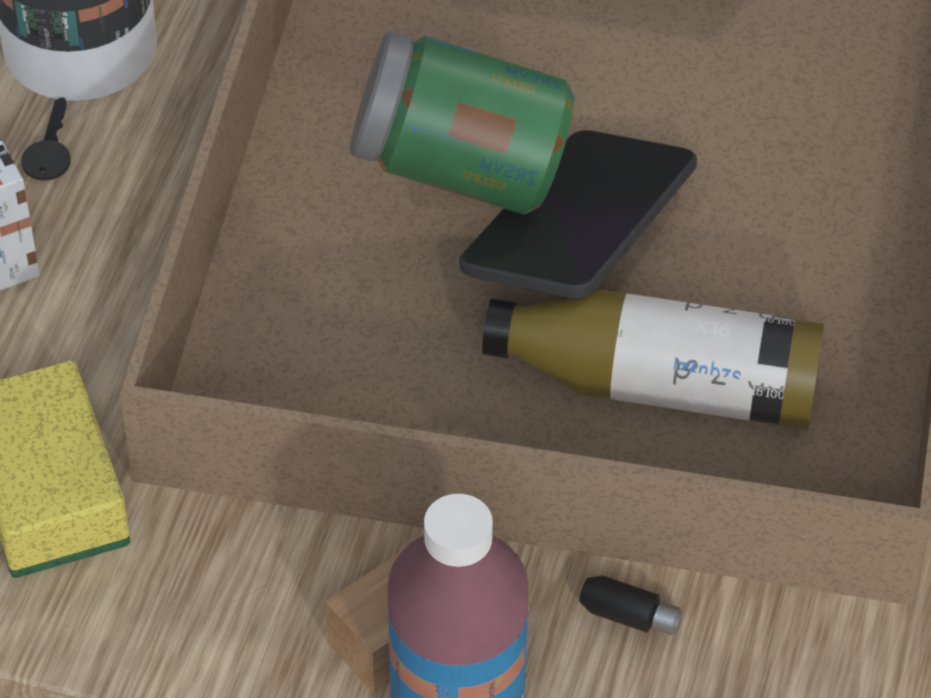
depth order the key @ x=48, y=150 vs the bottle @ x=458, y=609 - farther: the key
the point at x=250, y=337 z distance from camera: 1.6 meters
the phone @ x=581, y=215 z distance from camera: 1.6 meters
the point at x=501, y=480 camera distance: 1.5 meters
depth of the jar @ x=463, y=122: 1.6 meters
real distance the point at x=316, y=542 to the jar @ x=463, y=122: 0.2 meters
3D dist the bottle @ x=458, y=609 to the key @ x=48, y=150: 0.5 meters
